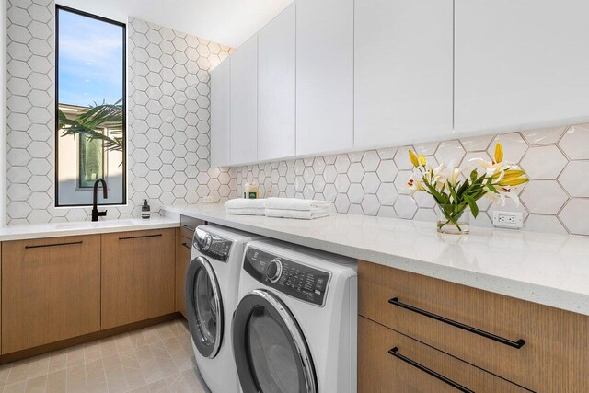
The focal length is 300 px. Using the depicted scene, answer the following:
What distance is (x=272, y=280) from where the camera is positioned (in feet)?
3.60

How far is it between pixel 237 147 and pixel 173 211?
78 centimetres

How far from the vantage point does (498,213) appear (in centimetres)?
130

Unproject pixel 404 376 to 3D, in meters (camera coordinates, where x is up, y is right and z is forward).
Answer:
(-0.49, 0.30, 0.81)

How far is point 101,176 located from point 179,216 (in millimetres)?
876

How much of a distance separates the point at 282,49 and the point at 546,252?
185cm

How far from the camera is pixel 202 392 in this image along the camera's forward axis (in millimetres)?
1632

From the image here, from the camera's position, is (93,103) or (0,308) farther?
(93,103)

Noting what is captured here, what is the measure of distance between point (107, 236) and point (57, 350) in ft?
2.69

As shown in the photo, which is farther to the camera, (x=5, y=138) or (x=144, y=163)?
(x=144, y=163)

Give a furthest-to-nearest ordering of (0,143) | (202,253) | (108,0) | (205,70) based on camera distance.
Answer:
(205,70), (108,0), (0,143), (202,253)

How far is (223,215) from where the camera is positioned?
1.90 metres

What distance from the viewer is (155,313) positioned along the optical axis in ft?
7.73

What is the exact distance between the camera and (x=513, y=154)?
50.3 inches

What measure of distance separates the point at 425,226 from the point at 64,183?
9.17 feet

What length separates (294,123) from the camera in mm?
1971

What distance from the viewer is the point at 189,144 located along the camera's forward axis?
3084 millimetres

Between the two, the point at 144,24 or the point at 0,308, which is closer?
the point at 0,308

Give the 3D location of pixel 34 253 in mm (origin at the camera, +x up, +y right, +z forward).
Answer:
(-366, -1670, 1914)

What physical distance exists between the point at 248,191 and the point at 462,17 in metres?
2.01

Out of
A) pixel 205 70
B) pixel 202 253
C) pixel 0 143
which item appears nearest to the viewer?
pixel 202 253

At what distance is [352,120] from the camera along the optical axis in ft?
5.20

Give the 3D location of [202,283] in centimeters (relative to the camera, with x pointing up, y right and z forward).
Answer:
(-50, -53, 171)
